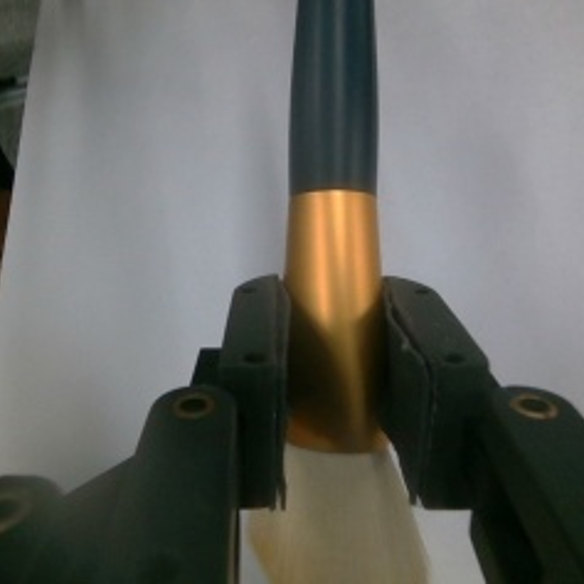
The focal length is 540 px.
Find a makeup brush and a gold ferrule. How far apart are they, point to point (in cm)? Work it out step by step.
Makeup brush: pixel (343, 538), depth ≈ 7.9 cm
Gold ferrule: pixel (331, 274), depth ≈ 8.3 cm
Gap across the image ≈ 3.9 cm
Depth gap = 8.3 − 7.9 = 0.4 cm
Straight-line distance = √(gap across the image² + depth gap²) = √(3.9² + 0.4²) = 3.9 cm
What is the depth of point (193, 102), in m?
0.248
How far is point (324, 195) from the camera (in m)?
0.084
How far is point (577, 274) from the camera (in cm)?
18.3
